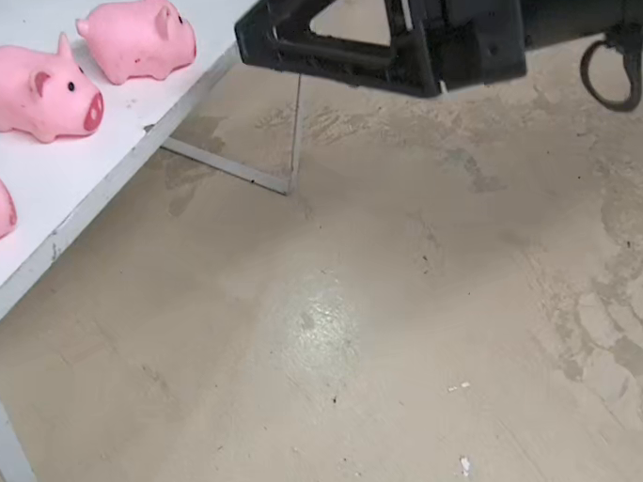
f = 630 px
Prompt: Check whether the width of the pink plastic pig at (141, 38) is under 20 mm.
Response: No

Prompt: Estimate depth: the pink plastic pig at (141, 38).
Response: 266 mm

